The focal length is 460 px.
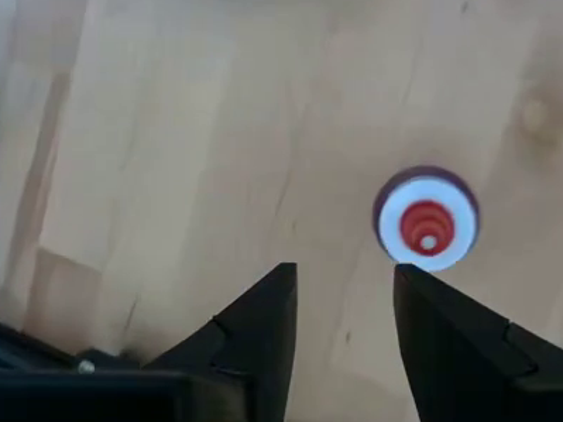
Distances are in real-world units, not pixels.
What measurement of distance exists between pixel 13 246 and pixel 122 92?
12.4cm

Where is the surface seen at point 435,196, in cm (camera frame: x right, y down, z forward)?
(4.4, -0.4, 12.9)

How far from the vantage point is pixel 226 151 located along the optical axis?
0.816ft

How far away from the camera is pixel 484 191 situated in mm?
213

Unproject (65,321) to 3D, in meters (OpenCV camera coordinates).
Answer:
(-0.133, 0.068, 0.289)

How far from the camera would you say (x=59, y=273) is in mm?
287

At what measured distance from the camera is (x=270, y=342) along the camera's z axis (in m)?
0.07

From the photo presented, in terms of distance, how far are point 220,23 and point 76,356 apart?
20.8 centimetres

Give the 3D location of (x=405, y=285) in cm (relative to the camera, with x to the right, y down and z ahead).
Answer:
(2.6, 1.6, 9.5)

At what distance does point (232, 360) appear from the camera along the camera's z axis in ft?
0.20

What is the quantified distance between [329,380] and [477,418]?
189 mm

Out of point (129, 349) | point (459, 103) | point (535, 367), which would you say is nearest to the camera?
point (535, 367)

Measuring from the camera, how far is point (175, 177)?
0.848 ft

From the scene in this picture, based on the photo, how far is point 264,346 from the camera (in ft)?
0.22

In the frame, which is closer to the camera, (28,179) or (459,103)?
(459,103)

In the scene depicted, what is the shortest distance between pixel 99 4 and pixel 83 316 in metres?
0.18

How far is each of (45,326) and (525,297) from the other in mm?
279

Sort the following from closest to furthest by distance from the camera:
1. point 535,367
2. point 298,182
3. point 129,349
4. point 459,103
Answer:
point 535,367 < point 459,103 < point 298,182 < point 129,349

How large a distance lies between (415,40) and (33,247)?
255 mm

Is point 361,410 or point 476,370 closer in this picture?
point 476,370

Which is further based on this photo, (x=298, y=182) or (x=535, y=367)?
(x=298, y=182)

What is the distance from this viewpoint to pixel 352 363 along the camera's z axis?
240 millimetres

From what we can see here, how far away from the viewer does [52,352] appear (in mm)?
289
